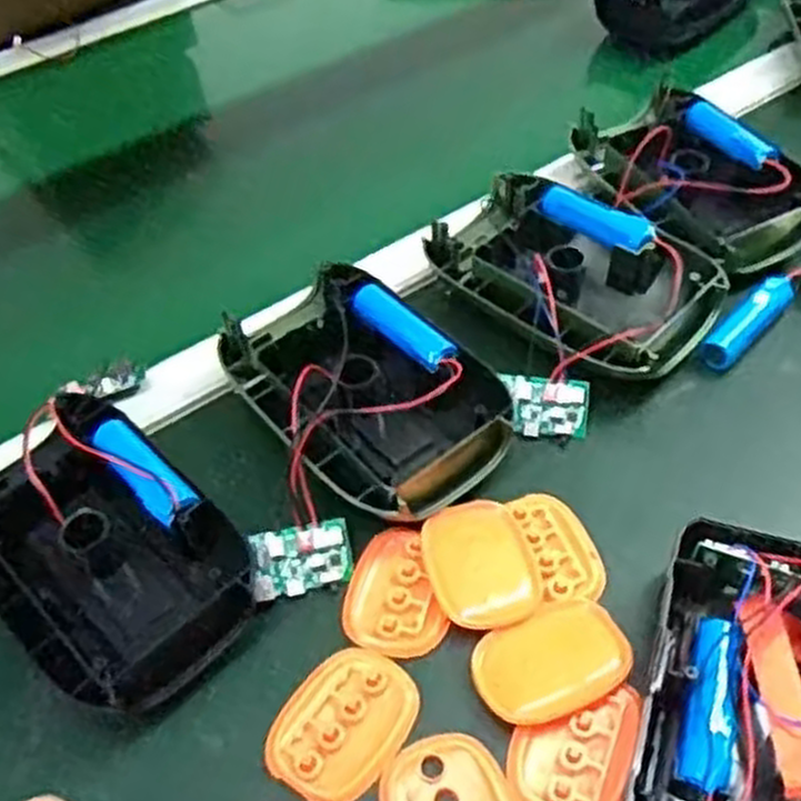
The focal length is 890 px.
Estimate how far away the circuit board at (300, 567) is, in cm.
40.4
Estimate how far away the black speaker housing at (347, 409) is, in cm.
45.1
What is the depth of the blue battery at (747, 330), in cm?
48.5
